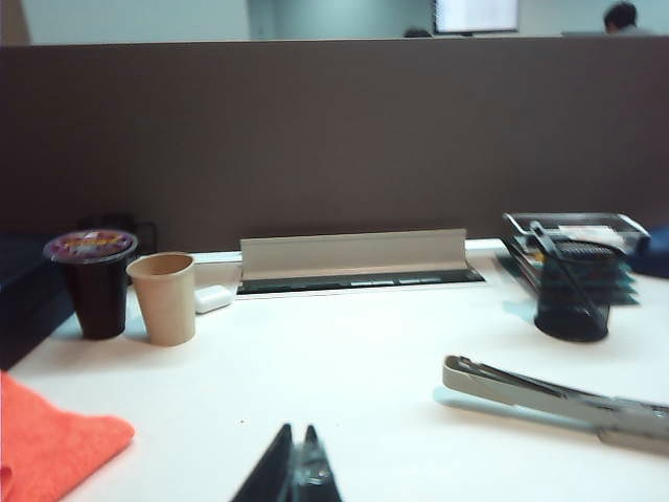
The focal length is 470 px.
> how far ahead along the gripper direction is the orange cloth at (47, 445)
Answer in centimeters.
Looks like 19.4 centimeters.
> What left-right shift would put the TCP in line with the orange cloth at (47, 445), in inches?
That's 9.1 inches to the left.
